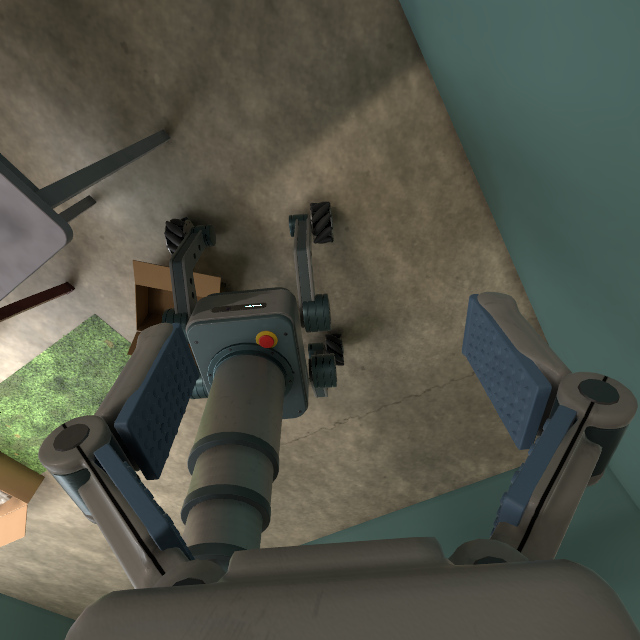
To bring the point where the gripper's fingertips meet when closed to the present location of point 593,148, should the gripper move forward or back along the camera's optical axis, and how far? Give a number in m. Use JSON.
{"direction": "forward", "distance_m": 0.289}

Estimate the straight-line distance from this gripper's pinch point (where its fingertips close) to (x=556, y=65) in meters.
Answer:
0.458

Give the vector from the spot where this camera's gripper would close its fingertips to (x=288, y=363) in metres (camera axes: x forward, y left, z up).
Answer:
(0.736, 0.073, -0.093)

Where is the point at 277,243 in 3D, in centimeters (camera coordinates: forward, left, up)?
(113.8, 12.5, 22.6)

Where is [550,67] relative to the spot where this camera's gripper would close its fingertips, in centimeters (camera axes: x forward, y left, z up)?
(28.4, -24.9, 28.0)

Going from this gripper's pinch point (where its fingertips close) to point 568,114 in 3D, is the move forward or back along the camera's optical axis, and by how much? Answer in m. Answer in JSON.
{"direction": "forward", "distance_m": 0.300}

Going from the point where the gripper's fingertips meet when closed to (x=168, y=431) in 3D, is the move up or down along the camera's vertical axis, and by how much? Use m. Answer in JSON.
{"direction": "down", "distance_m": 0.028}

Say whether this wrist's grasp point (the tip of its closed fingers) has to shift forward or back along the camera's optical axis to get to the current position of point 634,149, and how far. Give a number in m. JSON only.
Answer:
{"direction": "forward", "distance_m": 0.225}

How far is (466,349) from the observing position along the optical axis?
136 mm

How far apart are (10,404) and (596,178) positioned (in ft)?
6.278

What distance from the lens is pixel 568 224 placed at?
0.608m

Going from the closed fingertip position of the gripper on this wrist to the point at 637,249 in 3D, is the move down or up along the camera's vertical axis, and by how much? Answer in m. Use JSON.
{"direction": "up", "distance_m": 0.088}

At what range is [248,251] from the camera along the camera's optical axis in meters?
1.151

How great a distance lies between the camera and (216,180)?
103.4 cm

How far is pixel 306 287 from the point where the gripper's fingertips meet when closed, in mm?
755

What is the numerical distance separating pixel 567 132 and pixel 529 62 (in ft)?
0.308

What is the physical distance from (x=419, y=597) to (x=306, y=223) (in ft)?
3.282

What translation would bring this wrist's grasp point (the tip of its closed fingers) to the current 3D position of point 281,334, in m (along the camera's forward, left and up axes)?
(0.696, 0.085, -0.026)

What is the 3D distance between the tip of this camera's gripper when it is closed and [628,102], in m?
0.385

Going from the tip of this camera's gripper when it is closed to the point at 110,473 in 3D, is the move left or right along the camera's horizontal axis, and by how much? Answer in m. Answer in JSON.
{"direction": "left", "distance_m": 0.047}
